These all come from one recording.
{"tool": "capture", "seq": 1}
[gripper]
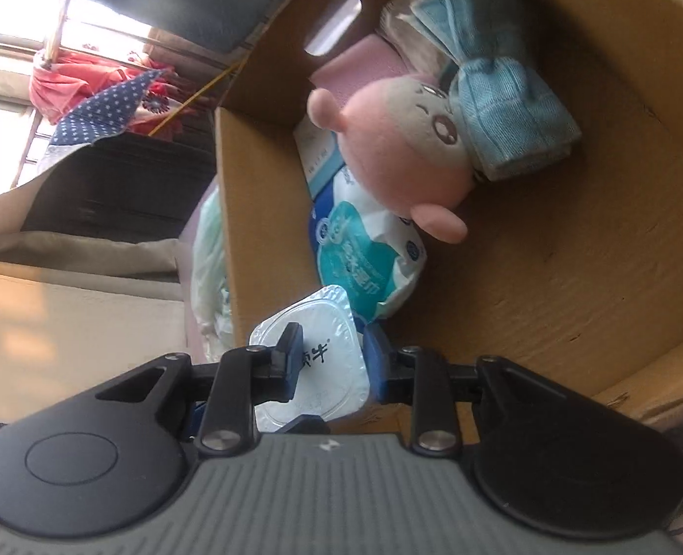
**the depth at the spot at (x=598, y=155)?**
The depth at the spot at (x=598, y=155) is 0.168 metres.

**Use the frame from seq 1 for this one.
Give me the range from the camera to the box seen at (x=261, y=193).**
The box seen at (x=261, y=193) sits 0.310 metres from the camera.

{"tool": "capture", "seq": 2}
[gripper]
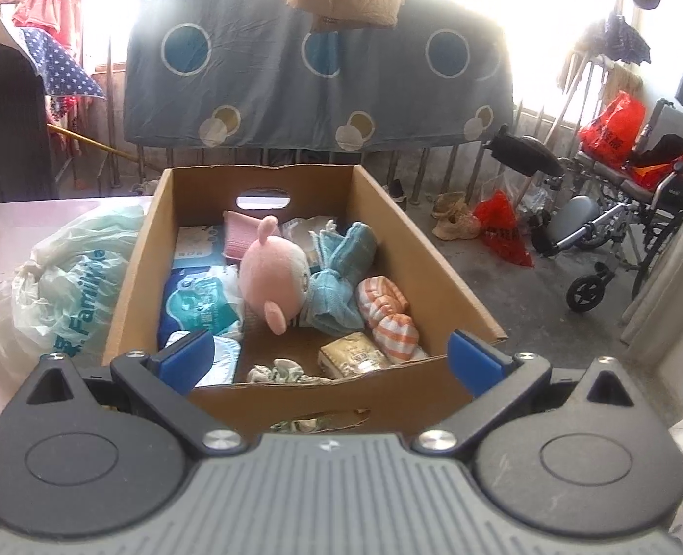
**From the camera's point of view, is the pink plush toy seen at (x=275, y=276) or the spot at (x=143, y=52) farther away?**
In this photo, of the spot at (x=143, y=52) and the pink plush toy seen at (x=275, y=276), the more distant one is the spot at (x=143, y=52).

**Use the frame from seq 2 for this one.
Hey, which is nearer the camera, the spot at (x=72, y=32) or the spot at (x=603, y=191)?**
The nearer to the camera, of the spot at (x=72, y=32) and the spot at (x=603, y=191), is the spot at (x=72, y=32).

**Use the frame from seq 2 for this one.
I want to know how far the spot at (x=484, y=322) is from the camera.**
The spot at (x=484, y=322) sits 0.278 metres from the camera.

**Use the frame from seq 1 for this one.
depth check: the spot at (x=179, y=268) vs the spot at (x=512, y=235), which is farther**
Of the spot at (x=179, y=268) and the spot at (x=512, y=235), the camera is farther from the spot at (x=179, y=268).

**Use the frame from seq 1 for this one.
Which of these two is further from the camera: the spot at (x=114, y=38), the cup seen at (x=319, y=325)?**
Between the cup seen at (x=319, y=325) and the spot at (x=114, y=38), the one that lies farther from the camera is the spot at (x=114, y=38).

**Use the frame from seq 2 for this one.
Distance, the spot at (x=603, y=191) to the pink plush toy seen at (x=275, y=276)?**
The pink plush toy seen at (x=275, y=276) lies at a distance from the spot at (x=603, y=191) of about 1.666 metres.

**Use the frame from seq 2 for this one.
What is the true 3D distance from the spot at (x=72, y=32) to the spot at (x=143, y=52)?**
The distance from the spot at (x=72, y=32) to the spot at (x=143, y=52) is 0.409 metres.

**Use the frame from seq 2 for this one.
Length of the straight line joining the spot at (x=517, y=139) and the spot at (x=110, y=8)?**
The segment joining the spot at (x=517, y=139) and the spot at (x=110, y=8) has a length of 1.745 metres.

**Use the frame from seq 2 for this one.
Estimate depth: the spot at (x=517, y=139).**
The spot at (x=517, y=139) appears at a camera distance of 1.108 metres.

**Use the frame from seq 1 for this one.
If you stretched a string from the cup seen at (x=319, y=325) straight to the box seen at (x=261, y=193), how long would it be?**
Measured in 3D, the distance from the cup seen at (x=319, y=325) to the box seen at (x=261, y=193) is 0.205 metres.

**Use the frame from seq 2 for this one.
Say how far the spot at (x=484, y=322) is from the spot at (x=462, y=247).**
The spot at (x=462, y=247) lies at a distance from the spot at (x=484, y=322) of about 1.271 metres.

